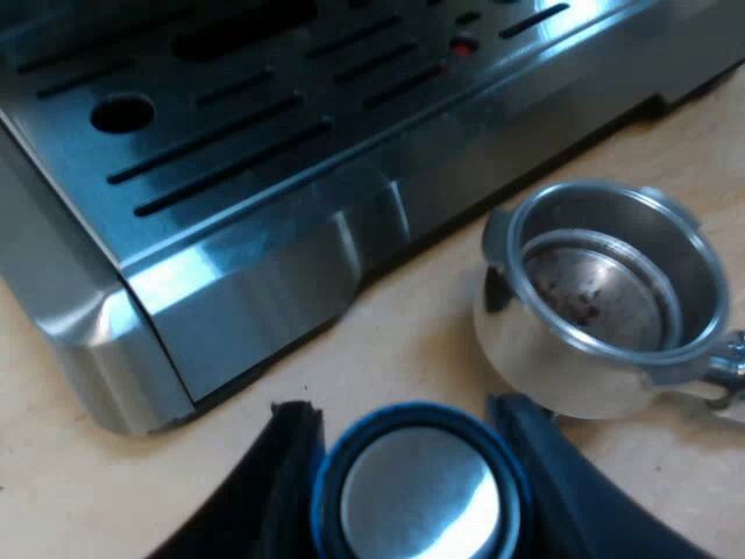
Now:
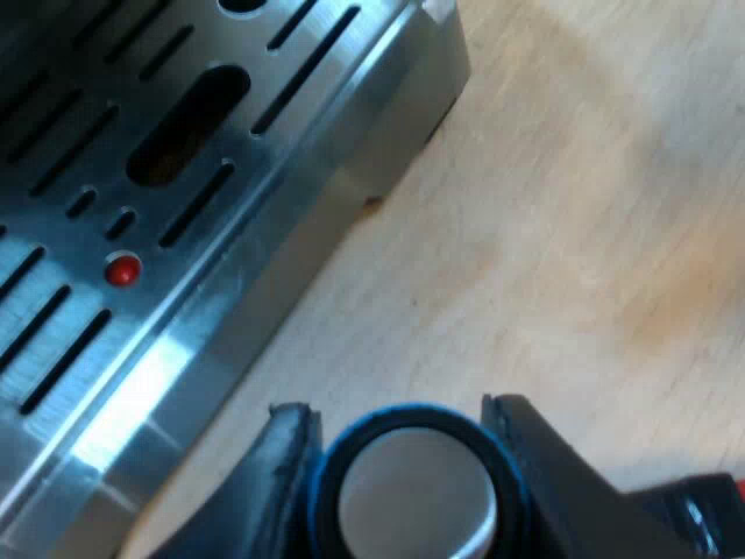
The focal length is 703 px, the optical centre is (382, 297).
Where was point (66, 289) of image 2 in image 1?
[415, 45]
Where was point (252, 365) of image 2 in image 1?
[506, 203]
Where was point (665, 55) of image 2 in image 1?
out of view
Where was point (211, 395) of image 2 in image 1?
[494, 175]
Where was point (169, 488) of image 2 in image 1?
[412, 263]
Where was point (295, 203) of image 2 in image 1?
[614, 50]
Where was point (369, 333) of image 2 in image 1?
hidden
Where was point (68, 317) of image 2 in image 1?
[412, 60]
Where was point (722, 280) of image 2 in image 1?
out of view
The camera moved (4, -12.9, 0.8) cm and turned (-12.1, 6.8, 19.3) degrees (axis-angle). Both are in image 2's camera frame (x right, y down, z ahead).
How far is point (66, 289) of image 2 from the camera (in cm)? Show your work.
Same point in image 1: (415, 45)
Lens distortion: small
With the camera's turn undone = (415, 45) rotated by (12.1, -6.8, -19.3) degrees = (210, -121)
Parallax in y = -121 - 289 = -410 px
Pixels from centre = -121 - 297 = -418 px
Depth = (focal length * move down - pixels from centre * move ahead) / parallax = (703 * (-12.9) - (-418) * 0.8) / (-410) = (-9068.7 - (-334.4)) / (-410) = -8734.3 / (-410) = 21.3 cm
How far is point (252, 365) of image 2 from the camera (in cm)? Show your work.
Same point in image 1: (506, 203)
Lens distortion: small
With the camera's turn undone = (506, 203) rotated by (12.1, -6.8, -19.3) degrees = (362, 26)
Parallax in y = 26 - 365 = -339 px
Pixels from centre = 26 - 297 = -271 px
Depth = (focal length * move down - pixels from centre * move ahead) / parallax = (703 * (-12.9) - (-271) * 0.8) / (-339) = (-9068.7 - (-216.8)) / (-339) = -8851.9 / (-339) = 26.1 cm
